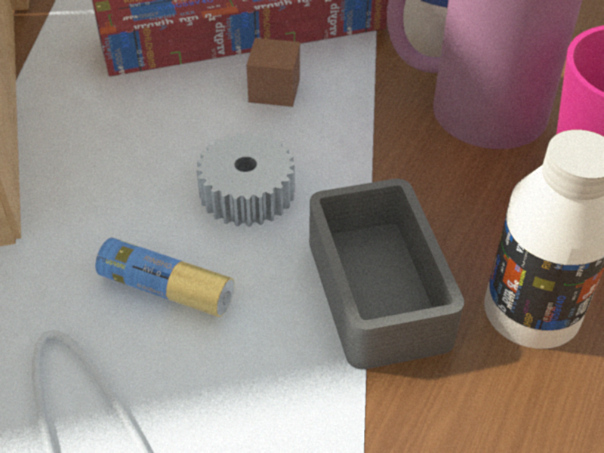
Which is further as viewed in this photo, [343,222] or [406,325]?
[343,222]

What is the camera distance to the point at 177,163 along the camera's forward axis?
513 millimetres

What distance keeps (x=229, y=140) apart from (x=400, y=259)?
0.122 m

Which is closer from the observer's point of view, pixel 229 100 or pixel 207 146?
pixel 207 146

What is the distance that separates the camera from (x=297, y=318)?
1.426ft

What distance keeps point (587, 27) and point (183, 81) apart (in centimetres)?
29.0

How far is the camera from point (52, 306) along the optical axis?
1.441 ft

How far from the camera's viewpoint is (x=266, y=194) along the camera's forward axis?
1.532ft

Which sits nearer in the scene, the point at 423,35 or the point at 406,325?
the point at 406,325

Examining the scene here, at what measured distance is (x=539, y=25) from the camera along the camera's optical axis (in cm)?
46.0

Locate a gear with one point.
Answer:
[246, 179]

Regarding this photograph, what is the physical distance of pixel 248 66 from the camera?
1.742ft

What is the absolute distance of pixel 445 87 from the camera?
0.520 m

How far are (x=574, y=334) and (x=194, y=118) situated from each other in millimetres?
264

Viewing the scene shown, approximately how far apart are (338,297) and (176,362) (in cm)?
8.5

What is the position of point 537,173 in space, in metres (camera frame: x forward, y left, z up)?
(0.379, -0.104, 0.024)

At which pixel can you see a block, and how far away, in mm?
(273,72), 531 mm

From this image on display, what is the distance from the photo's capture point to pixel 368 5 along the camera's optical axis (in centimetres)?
59.0

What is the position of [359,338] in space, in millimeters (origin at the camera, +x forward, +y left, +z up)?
(396, -26, -52)
